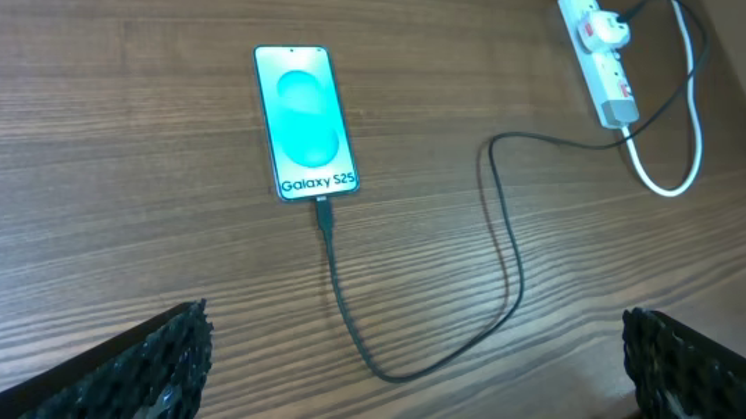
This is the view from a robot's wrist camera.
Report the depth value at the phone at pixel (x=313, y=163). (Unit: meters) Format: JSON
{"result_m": 0.386}
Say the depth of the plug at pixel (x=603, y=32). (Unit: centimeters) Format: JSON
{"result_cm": 57.4}
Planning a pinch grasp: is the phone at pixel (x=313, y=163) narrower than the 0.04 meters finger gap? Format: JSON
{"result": false}
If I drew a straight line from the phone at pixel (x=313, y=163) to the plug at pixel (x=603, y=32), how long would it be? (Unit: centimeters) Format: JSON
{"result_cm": 41.1}
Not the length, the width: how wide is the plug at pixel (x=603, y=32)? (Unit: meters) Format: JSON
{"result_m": 0.063}
